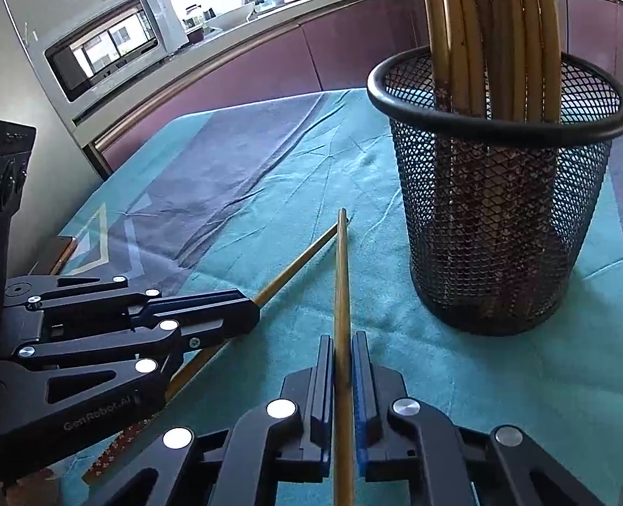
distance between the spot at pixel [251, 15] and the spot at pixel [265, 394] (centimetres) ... 119.1
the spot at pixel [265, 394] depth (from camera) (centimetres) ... 13.5
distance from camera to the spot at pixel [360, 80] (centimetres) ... 121.5
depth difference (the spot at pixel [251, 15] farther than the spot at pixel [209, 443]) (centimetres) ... 84.8
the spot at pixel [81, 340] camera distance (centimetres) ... 9.7
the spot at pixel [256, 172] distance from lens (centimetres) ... 26.0
